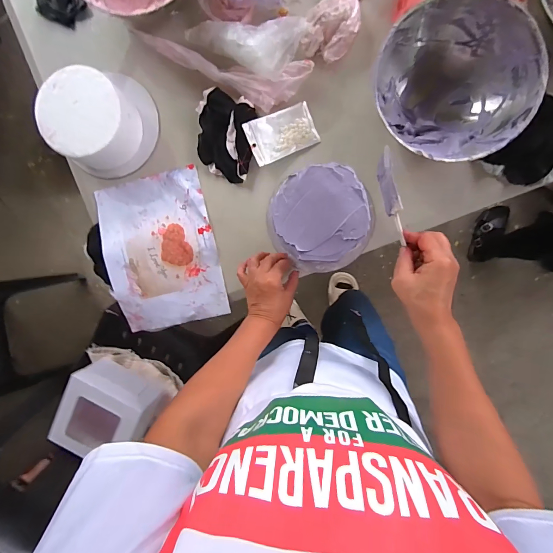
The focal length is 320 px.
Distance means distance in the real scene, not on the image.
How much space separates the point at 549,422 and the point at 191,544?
1.850 metres

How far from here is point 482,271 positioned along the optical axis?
132.7cm

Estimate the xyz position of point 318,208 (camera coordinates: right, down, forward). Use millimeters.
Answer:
(69, -112, 517)

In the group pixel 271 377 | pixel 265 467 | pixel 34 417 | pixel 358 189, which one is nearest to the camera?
pixel 265 467

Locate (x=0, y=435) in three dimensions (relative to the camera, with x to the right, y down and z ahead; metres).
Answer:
(-0.709, 0.408, 0.814)

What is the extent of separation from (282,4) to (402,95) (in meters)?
0.275

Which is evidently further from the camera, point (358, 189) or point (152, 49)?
point (152, 49)

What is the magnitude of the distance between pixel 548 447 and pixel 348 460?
1838mm

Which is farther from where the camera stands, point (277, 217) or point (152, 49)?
point (152, 49)

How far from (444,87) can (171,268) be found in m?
0.605

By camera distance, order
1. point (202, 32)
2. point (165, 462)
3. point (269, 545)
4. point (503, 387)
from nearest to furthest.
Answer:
point (269, 545), point (165, 462), point (202, 32), point (503, 387)

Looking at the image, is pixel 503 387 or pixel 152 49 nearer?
pixel 152 49

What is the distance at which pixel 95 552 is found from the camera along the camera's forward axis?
203 millimetres

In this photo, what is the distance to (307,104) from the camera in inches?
23.38

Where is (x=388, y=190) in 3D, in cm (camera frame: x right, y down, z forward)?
(15.4, -11.9, 43.5)

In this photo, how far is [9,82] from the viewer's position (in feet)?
4.608

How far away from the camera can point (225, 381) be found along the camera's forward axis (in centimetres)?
42.4

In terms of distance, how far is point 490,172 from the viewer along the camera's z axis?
1.850ft

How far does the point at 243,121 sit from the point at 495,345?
1472 mm

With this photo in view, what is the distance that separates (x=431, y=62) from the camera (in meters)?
0.556

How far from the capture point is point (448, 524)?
0.198m

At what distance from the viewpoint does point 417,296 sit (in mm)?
390

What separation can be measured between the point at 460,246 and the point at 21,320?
79.35 inches
